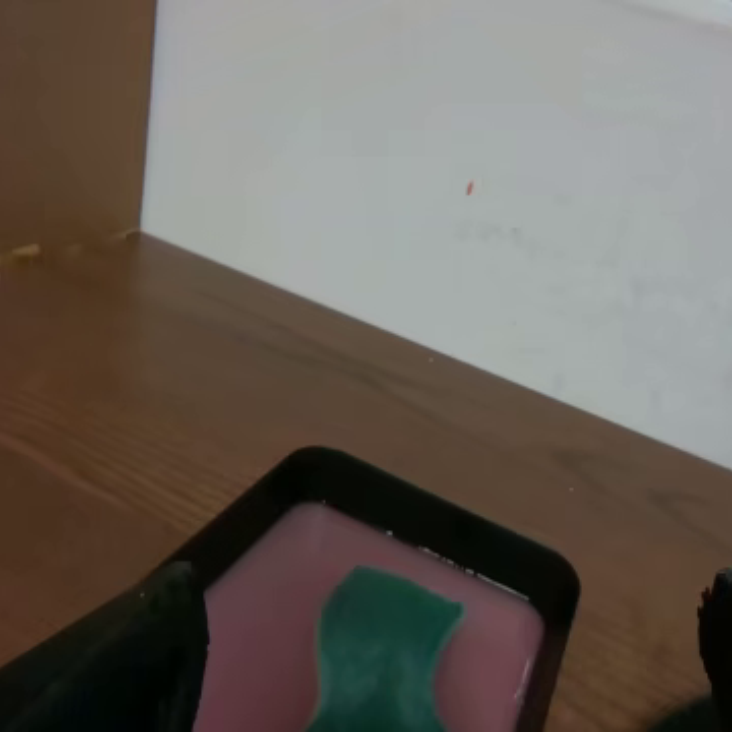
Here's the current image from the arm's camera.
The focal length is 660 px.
Tell me whether the green sponge at [385, 627] is above or below the gripper axis in the wrist view, and how far.
down 18.0 cm
Along the direction of approach, how far does the green sponge at [385, 627] lie ahead of the tips?
around 15.9 cm
What's the left-right separation from the fingertips to the green sponge at [385, 627]?
left 3.4 cm
